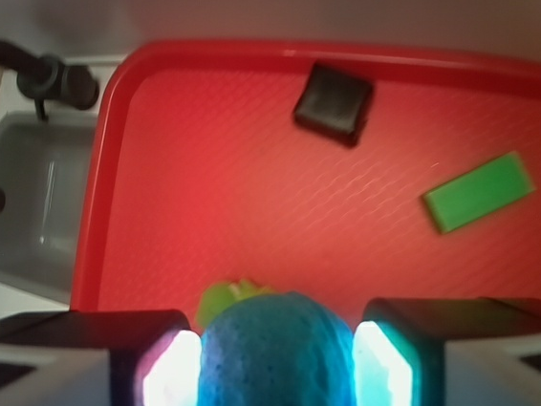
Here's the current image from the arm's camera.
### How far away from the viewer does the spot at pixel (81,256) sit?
10.3 inches.

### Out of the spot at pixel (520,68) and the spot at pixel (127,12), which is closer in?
The spot at pixel (520,68).

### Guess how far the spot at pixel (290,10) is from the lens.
8.1 inches.

